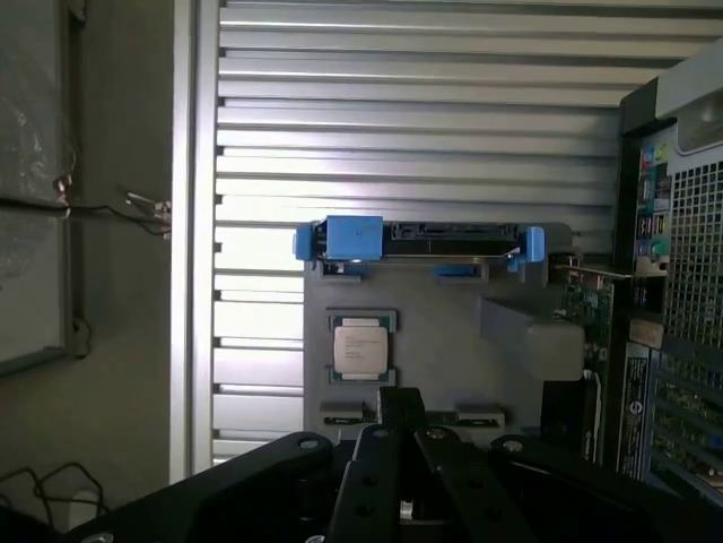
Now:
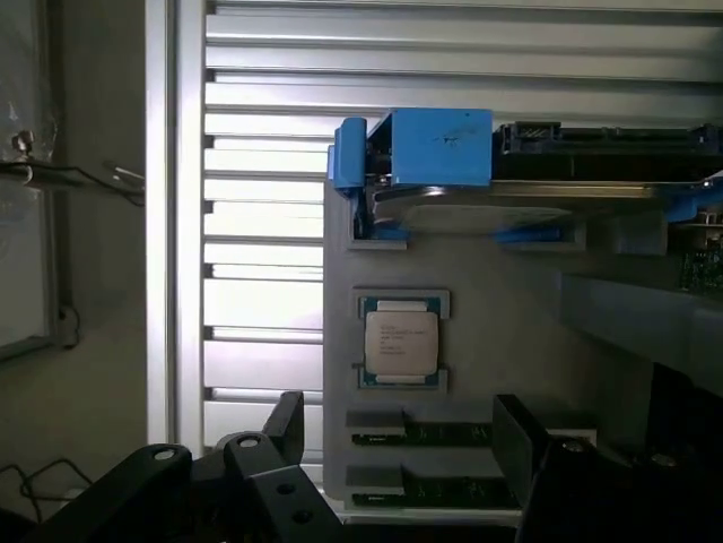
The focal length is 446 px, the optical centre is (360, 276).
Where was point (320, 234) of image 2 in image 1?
[302, 269]
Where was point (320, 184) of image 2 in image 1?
hidden
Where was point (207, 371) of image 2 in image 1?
[216, 371]
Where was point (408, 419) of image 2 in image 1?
[366, 406]
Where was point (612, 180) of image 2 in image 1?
[454, 254]
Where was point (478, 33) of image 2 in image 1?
[418, 120]
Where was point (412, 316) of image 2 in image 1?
[369, 329]
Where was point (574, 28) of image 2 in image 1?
[489, 117]
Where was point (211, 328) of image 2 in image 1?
[220, 338]
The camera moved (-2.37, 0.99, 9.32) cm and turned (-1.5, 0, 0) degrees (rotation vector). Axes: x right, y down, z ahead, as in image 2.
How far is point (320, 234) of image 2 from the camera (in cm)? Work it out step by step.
Same point in image 1: (302, 269)
Lens distortion: small
Corrected for the turn = (302, 269) rotated by (1.5, 0, 0) degrees = (302, 257)
Shift in y = 257 - 234 = 23 px
Pixels from centre = 257 - 276 = -19 px
Depth = (focal length × move down - pixels from centre × move ahead) / shift = (446 × 0.99 - (-19) × 9.32) / 23 = (441.54 - (-177.08)) / 23 = 618.62 / 23 = 26.9 cm
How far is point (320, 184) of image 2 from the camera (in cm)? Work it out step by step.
Same point in image 1: hidden, so can't triangulate
Depth ≈ 27.5 cm
